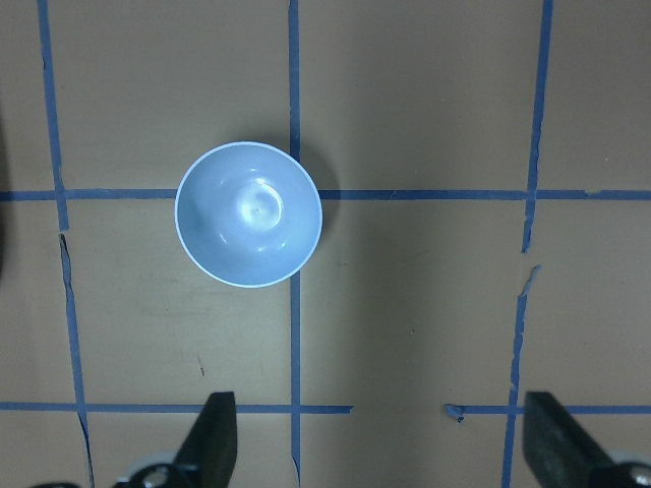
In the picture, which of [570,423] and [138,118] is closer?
[570,423]

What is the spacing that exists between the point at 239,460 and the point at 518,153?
0.456 m

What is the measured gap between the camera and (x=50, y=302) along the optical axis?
513mm

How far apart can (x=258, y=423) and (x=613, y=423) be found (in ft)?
1.314

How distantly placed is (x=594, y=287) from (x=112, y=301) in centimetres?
51.6

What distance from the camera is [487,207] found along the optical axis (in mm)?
484

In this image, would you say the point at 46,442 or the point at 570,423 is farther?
the point at 46,442

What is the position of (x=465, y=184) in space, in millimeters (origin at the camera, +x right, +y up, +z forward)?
(140, 63, 480)

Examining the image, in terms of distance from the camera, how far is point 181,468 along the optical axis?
10.8 centimetres

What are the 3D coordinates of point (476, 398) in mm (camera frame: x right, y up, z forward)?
(165, -170, 525)

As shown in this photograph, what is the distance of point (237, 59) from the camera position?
0.462 metres

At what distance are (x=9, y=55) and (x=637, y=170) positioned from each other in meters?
0.635

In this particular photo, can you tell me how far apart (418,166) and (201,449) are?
406 mm

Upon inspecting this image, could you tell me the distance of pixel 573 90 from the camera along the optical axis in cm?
46.0

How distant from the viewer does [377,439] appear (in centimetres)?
53.8

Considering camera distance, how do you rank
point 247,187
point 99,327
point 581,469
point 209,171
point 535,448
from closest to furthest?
point 581,469, point 535,448, point 209,171, point 247,187, point 99,327

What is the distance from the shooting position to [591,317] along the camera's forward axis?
50.5 centimetres

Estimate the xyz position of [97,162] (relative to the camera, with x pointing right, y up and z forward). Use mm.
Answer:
(-236, 86, 483)

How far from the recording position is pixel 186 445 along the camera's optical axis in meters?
0.115

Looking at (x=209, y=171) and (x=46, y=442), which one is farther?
(x=46, y=442)

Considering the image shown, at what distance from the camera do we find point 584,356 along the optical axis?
0.514m

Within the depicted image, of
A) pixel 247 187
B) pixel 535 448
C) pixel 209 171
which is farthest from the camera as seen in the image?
pixel 247 187

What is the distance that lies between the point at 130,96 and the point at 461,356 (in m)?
0.439
